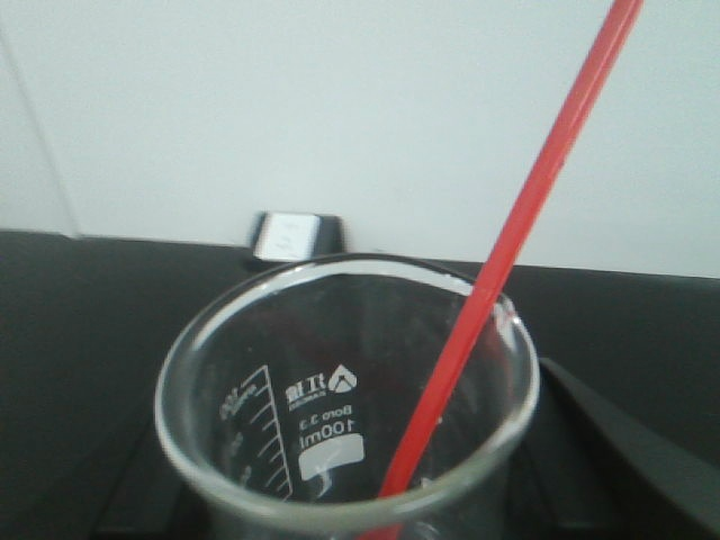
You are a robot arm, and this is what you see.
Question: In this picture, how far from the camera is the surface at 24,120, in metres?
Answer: 0.995 m

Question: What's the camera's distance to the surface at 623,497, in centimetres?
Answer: 7.6 cm

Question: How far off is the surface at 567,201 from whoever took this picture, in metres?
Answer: 0.760 m

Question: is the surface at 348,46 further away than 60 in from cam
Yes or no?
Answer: no

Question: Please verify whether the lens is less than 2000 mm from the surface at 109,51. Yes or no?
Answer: yes

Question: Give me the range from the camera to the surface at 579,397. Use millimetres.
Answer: 94 mm

